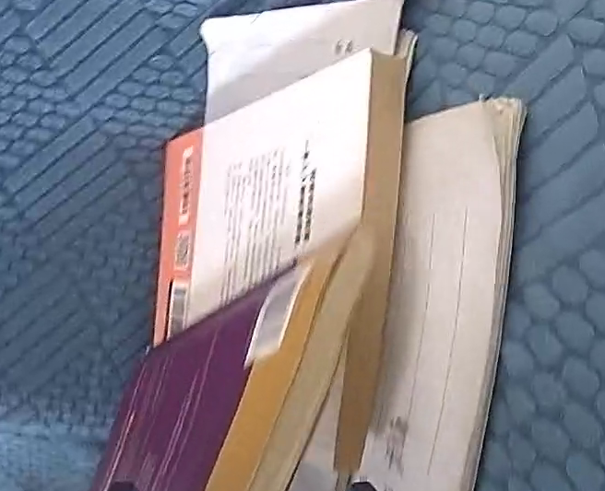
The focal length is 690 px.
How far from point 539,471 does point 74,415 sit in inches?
11.35

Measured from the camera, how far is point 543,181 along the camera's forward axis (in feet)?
0.595

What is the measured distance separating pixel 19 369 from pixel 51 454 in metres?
0.058

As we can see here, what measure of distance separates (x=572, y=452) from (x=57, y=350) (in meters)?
0.290

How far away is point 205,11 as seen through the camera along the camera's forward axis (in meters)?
0.336

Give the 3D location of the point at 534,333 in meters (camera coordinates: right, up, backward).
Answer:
(0.064, -0.022, -0.180)

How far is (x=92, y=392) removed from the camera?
377 mm

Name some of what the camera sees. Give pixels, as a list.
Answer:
- orange-and-white book (274,183)

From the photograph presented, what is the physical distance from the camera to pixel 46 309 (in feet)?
1.167

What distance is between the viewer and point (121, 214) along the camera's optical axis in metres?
0.361

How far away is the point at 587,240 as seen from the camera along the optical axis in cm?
16.6

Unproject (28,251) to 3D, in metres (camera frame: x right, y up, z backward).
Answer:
(-0.144, 0.000, -0.343)

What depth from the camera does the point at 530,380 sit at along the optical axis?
0.587 feet

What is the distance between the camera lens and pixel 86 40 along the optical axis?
320 mm
